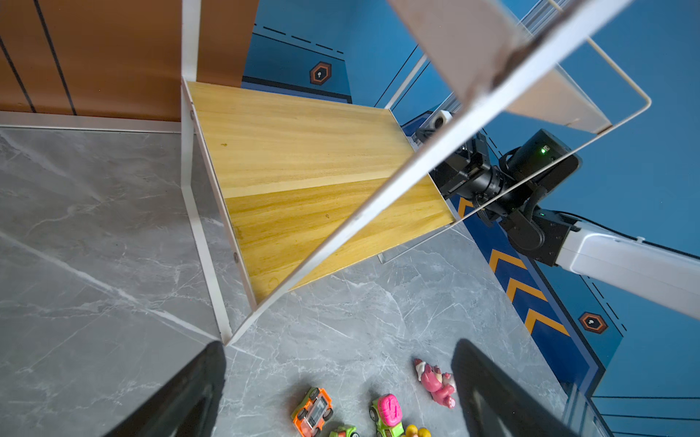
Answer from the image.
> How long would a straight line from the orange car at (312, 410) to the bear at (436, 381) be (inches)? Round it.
8 in
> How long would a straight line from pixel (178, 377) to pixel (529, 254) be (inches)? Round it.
17 in
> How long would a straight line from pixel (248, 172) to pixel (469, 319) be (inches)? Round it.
21 in
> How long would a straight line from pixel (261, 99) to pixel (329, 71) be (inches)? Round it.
10 in
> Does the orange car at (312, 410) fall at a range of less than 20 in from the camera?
yep
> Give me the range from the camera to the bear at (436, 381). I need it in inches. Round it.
14 in
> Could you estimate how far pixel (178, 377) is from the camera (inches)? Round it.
3 in
